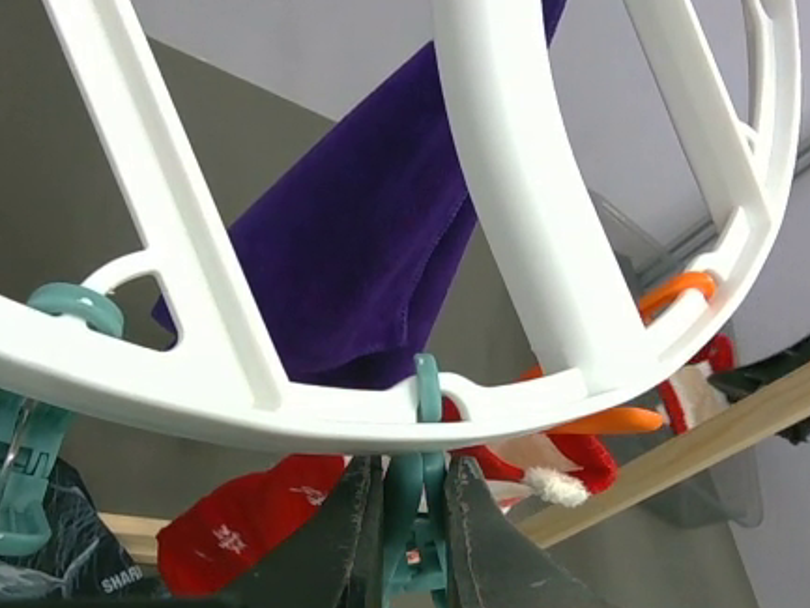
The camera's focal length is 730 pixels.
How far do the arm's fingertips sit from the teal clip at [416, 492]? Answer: 15 mm from the fingertips.
